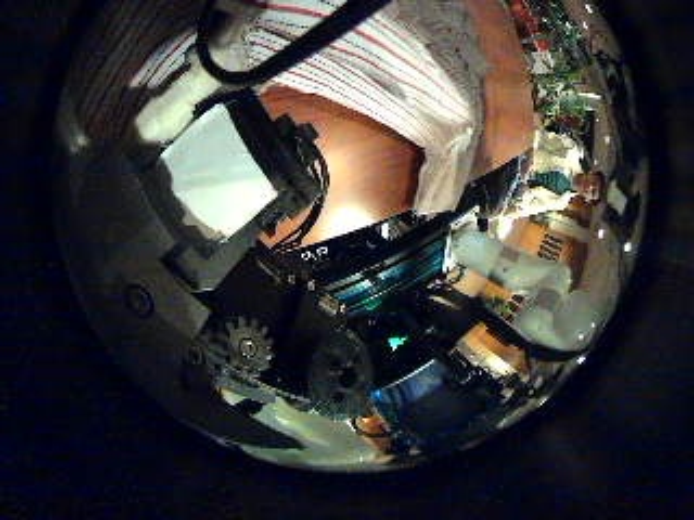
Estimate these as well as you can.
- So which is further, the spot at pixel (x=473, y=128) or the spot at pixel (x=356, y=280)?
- The spot at pixel (x=356, y=280)
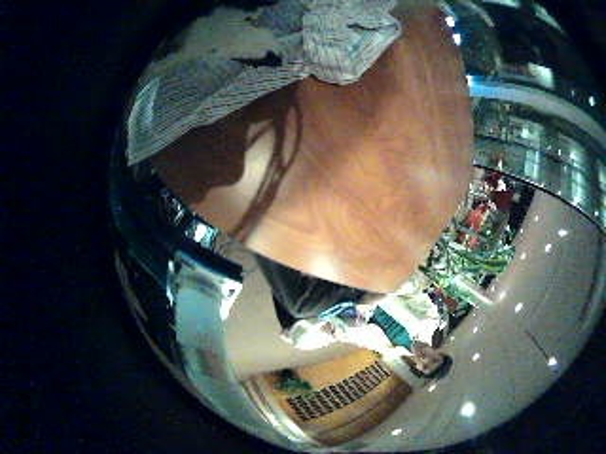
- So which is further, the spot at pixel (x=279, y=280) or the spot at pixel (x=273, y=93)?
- The spot at pixel (x=279, y=280)
